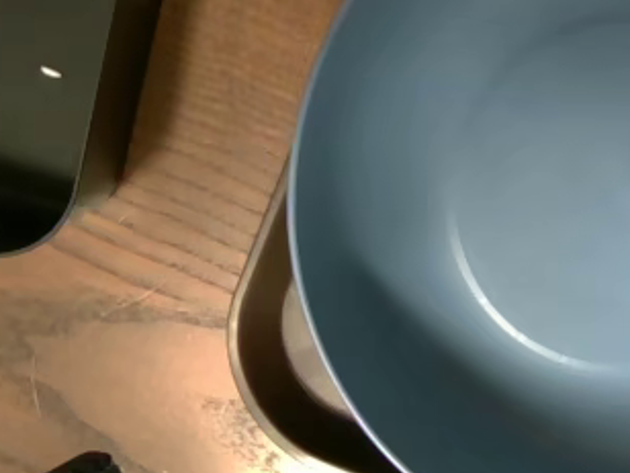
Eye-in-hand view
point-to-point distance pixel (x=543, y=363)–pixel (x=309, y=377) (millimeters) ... 79
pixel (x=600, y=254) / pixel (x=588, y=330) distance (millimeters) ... 26
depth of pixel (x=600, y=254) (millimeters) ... 204
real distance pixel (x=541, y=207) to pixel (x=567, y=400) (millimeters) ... 65
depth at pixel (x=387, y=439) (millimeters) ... 178
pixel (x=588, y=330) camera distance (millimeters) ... 208
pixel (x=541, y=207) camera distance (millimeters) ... 205
